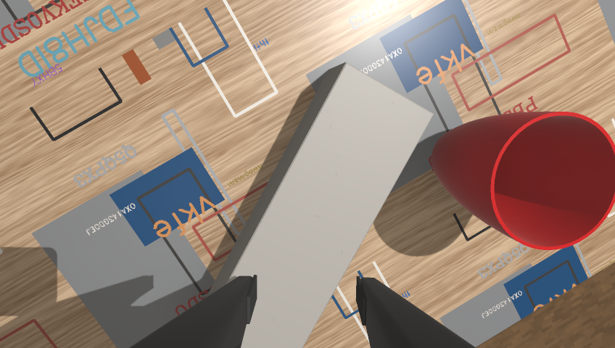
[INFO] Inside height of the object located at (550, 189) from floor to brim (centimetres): 11
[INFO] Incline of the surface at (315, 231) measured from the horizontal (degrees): 0
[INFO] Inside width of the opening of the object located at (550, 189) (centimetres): 7
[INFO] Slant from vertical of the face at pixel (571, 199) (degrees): 2
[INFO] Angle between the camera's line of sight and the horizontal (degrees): 78
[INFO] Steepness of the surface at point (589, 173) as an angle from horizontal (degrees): 88
